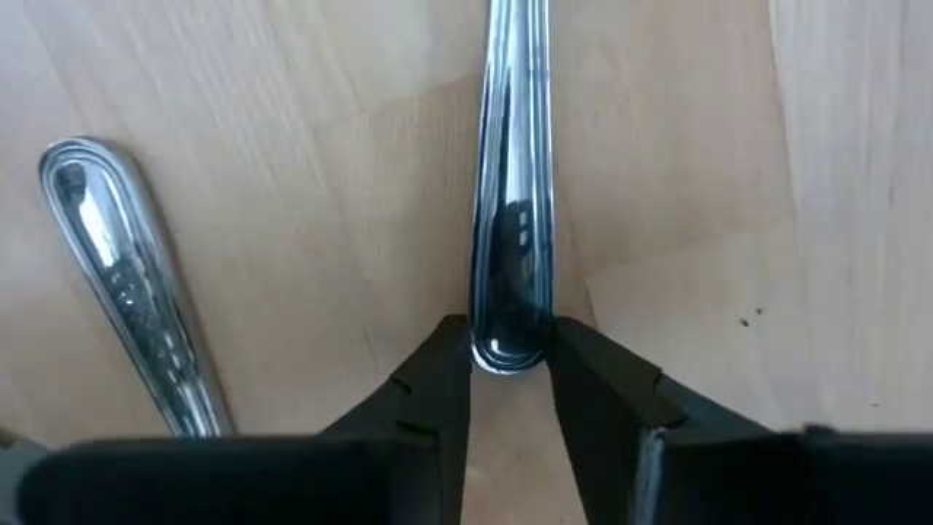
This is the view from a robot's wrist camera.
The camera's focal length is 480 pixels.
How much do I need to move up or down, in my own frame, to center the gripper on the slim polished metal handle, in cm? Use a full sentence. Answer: Seen from the wrist camera, the slim polished metal handle sits off the gripper axis vertically, at 3.4 cm up.
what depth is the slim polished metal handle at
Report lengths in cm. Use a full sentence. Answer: The camera's distance to the slim polished metal handle comes out to 8.7 cm.
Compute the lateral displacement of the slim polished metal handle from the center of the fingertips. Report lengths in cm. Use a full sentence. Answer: For the fingers to line up with the slim polished metal handle, the hand should shift 0.2 cm left.
